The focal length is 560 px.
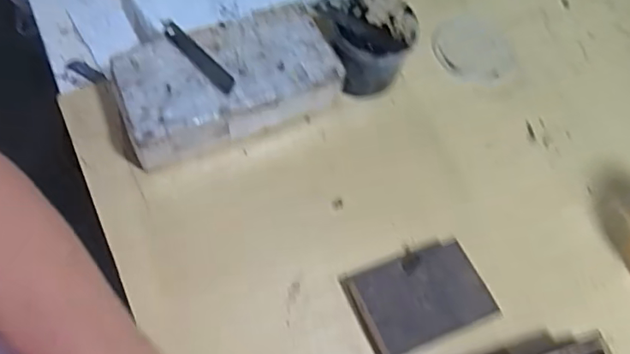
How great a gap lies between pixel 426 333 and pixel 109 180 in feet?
1.01

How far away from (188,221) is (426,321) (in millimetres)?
221

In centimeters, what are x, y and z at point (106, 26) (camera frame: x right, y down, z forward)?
(-23.6, -17.0, 59.6)

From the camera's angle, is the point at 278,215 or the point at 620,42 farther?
the point at 620,42

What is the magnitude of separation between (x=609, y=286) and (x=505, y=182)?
0.12 metres

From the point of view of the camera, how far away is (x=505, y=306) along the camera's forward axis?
50.9cm

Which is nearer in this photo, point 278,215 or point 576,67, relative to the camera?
point 278,215

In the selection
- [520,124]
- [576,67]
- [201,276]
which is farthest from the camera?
[576,67]

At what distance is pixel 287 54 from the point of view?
0.53 m

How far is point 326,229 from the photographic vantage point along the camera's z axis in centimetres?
52.2

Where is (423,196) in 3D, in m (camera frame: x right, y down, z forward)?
(0.098, 0.017, 0.549)

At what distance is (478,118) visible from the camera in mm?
600

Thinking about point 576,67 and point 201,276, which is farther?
point 576,67

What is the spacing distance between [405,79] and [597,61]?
23.7 cm

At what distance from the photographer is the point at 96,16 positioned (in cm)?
60.6

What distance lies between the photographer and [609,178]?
572 millimetres

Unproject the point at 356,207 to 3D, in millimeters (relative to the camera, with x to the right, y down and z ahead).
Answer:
(36, 27, 535)

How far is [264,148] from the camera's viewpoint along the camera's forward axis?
1.795ft

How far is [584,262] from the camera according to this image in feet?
1.78

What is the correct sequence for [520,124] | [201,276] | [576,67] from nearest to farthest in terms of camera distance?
1. [201,276]
2. [520,124]
3. [576,67]

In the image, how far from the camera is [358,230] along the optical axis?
1.721 feet

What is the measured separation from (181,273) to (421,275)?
0.20 m

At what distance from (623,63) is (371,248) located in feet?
1.26
